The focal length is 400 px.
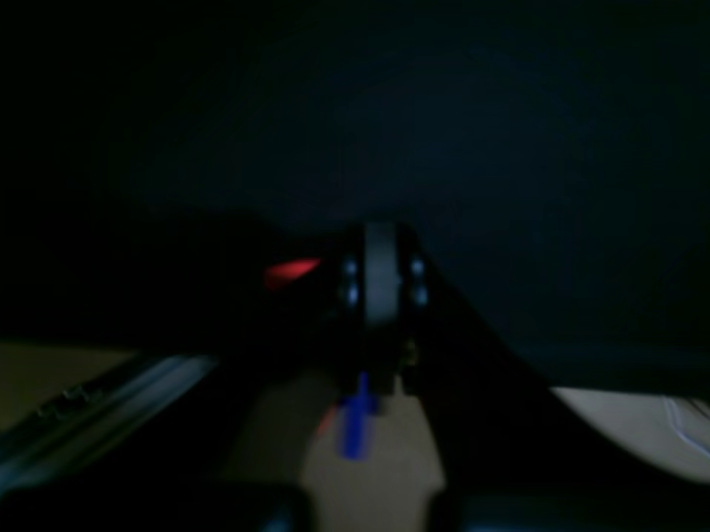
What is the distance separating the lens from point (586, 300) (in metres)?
0.166

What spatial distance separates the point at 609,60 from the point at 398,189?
93 millimetres

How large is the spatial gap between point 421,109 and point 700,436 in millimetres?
182

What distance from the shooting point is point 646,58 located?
0.438ft

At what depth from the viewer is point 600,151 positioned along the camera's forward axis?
0.147 m

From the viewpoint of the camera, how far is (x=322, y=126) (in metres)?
0.195

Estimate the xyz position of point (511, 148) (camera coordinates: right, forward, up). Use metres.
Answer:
(0.064, 0.161, 0.048)

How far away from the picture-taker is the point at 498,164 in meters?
0.165

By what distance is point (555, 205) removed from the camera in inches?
6.29

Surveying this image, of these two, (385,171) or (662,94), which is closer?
(662,94)

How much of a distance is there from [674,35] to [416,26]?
92 mm

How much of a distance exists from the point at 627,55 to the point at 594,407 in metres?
0.144

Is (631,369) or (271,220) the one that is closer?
(631,369)

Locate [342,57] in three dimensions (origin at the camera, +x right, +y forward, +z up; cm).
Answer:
(-0.5, 18.1, 9.4)

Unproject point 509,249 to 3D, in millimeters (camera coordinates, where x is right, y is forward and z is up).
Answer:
(68, 173, 7)

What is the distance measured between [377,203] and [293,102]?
0.064 metres

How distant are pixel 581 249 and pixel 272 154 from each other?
0.501 feet

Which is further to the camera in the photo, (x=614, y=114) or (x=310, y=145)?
(x=310, y=145)

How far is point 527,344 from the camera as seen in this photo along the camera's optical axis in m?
0.183

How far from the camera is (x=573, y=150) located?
0.151 metres

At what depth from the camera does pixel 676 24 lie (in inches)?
5.01
